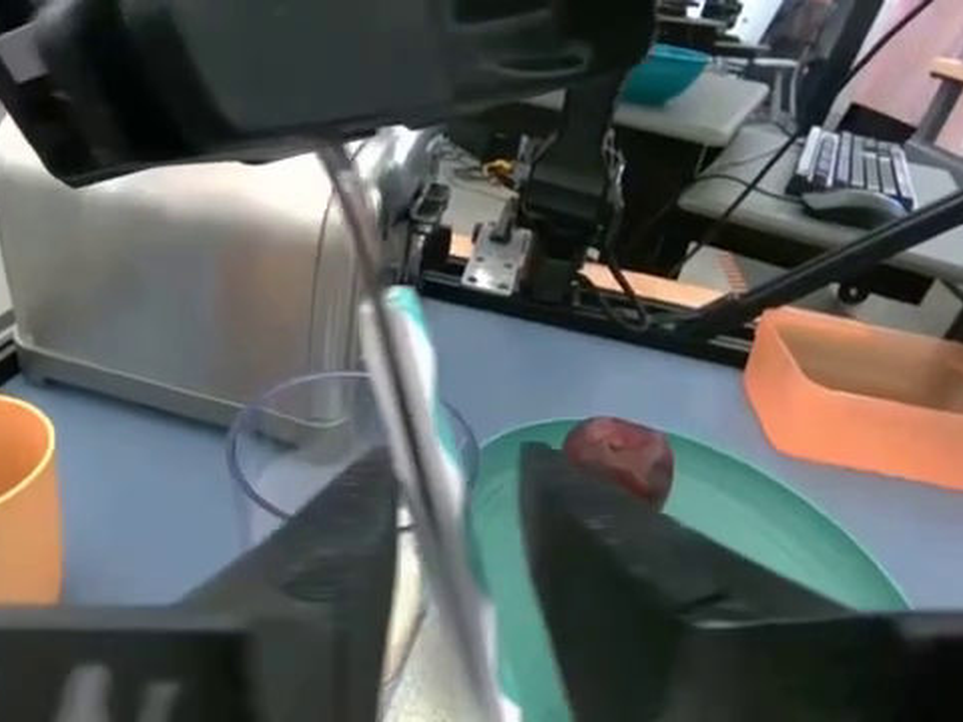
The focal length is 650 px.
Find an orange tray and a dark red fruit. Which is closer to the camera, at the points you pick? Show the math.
Orange tray: at (869, 372), depth ≈ 57.4 cm
Dark red fruit: at (616, 450), depth ≈ 35.6 cm
Comparison: 35.6 < 57.4
Closer to the camera: dark red fruit
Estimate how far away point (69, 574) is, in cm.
34.4
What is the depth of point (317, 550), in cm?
6.8
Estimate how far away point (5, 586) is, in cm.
27.3
